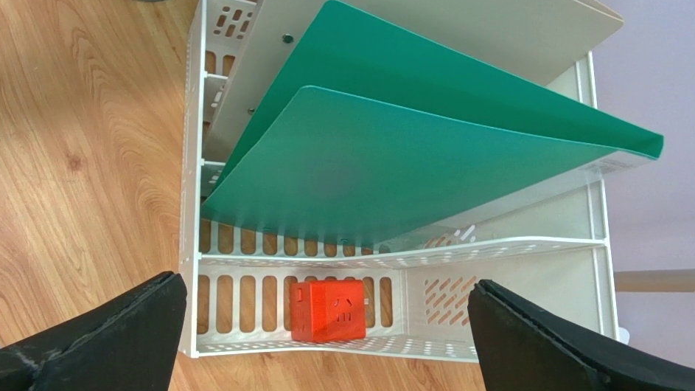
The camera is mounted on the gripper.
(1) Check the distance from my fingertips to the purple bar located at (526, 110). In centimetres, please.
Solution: not in view
